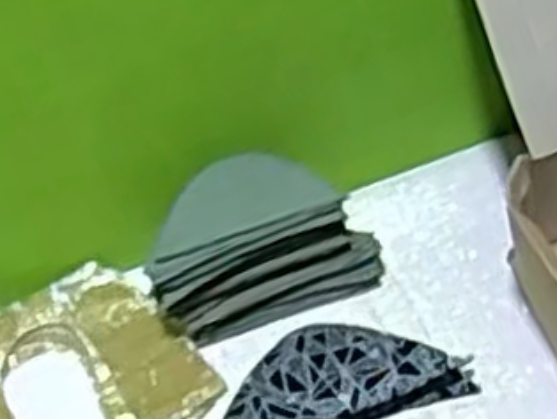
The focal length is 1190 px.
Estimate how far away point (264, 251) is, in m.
0.68
